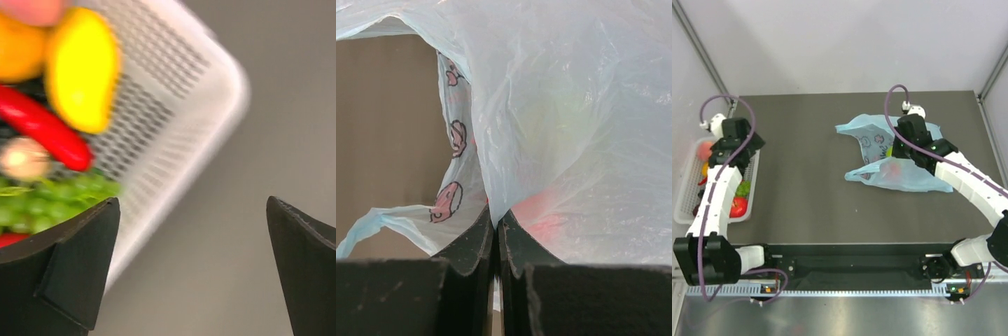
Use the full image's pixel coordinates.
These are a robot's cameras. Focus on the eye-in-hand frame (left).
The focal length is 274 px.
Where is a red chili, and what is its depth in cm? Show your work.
Location: (29, 122)
Edges: (18, 130), (38, 103)
Apparent size = √((38 − 18)² + (130 − 103)²) = 34 px
True size ≈ 3.1 cm
Distance = focal length × true size / apparent size = 274 × 3.1 / 34 = 25.0 cm
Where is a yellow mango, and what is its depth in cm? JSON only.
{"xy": [82, 70], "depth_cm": 24.9}
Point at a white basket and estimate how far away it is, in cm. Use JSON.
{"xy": [187, 105], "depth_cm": 28.4}
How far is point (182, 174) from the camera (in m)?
0.229
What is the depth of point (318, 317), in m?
0.088
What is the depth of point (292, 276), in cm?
11.1
